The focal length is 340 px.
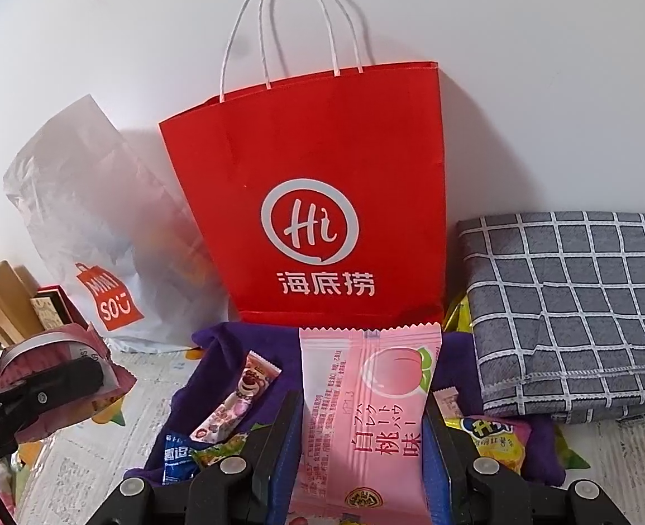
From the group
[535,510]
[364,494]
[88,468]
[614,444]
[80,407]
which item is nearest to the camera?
[535,510]

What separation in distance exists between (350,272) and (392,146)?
12.0cm

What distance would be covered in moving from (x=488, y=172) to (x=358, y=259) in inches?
7.07

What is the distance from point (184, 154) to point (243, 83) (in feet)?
0.380

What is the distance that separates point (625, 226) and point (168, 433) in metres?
0.540

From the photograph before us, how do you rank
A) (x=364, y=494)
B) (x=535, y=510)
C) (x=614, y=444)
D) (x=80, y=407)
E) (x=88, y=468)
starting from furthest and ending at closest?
(x=88, y=468) > (x=614, y=444) > (x=80, y=407) > (x=364, y=494) > (x=535, y=510)

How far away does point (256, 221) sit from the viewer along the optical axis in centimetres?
29.8

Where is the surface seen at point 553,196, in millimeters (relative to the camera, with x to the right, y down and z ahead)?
(258, -85, 324)

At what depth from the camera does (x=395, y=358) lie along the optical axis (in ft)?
0.378

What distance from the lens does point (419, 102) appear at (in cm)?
21.2

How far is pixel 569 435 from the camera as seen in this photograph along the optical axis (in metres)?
0.215

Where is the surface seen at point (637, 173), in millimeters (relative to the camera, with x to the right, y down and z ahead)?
(358, -125, 267)

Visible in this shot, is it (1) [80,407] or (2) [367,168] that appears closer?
(1) [80,407]

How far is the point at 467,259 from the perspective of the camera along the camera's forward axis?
13.18 inches

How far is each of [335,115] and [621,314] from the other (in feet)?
1.075

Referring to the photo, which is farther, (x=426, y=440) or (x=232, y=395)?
(x=232, y=395)

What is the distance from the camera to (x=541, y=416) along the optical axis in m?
0.214

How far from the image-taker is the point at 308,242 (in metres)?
0.298

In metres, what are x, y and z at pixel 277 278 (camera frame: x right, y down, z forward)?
(-0.044, 0.015, 0.335)

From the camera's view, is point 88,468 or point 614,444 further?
point 88,468

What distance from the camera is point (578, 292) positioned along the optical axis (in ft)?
0.907

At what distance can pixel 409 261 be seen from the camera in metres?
0.288

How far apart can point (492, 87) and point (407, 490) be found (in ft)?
1.117
